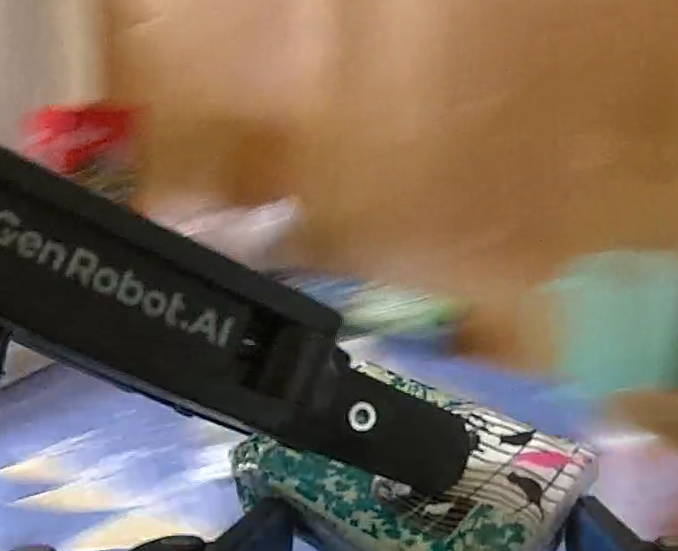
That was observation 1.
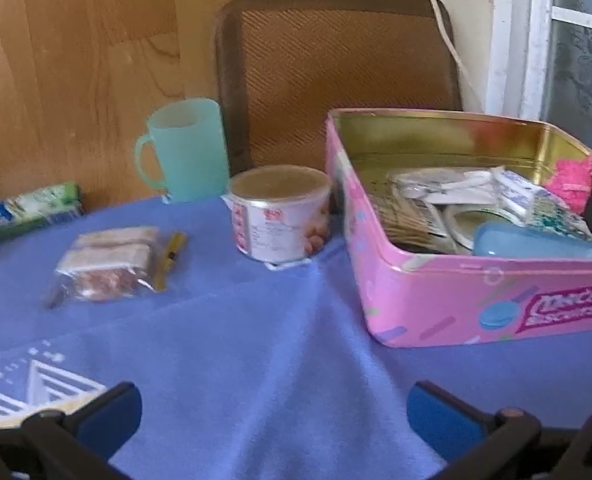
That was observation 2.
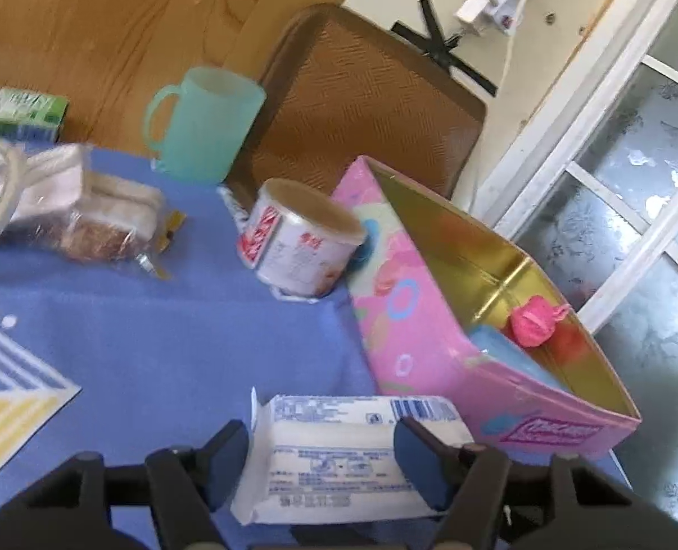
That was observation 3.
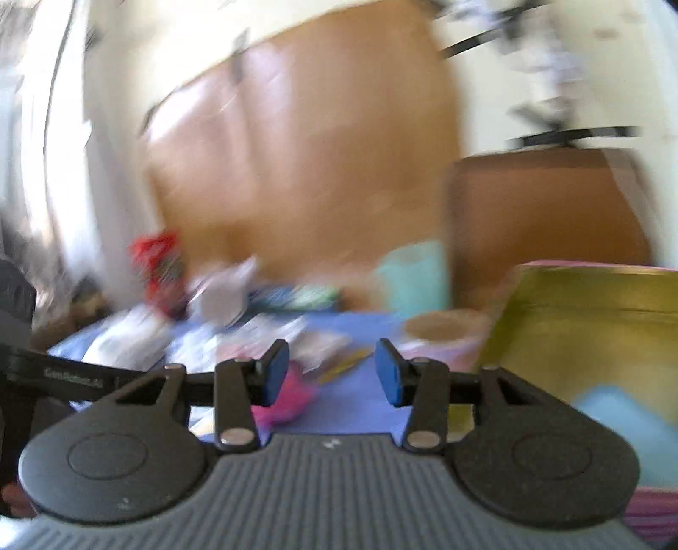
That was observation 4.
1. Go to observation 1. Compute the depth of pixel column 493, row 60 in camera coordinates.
Estimated at 53.3 centimeters.
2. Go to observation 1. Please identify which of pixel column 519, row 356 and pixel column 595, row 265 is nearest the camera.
I'd say pixel column 595, row 265.
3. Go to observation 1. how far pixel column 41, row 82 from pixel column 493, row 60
They're about 63.2 centimeters apart.
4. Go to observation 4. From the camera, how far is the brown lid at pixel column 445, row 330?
I'd say 27.0 centimeters.
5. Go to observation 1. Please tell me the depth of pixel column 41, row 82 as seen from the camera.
Around 84.3 centimeters.
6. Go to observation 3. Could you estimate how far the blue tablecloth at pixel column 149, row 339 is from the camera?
The depth is 18.8 centimeters.
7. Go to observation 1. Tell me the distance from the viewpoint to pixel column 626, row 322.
Looks like 41.8 centimeters.
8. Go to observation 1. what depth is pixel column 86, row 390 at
Close to 40.9 centimeters.
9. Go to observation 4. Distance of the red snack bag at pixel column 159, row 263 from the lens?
Approximately 56.3 centimeters.
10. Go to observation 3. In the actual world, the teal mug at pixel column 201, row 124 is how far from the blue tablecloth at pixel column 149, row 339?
23.2 centimeters
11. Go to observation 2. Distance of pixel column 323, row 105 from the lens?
It's 52.5 centimeters away.
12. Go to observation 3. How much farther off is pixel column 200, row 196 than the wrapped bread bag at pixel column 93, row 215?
Pixel column 200, row 196 is farther by 14.2 centimeters.
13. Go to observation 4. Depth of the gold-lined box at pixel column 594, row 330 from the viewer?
It's roughly 24.9 centimeters from the lens.
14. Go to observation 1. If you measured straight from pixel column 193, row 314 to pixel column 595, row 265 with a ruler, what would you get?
Roughly 42.1 centimeters in a straight line.
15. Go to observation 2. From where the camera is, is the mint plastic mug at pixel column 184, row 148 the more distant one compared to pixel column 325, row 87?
No
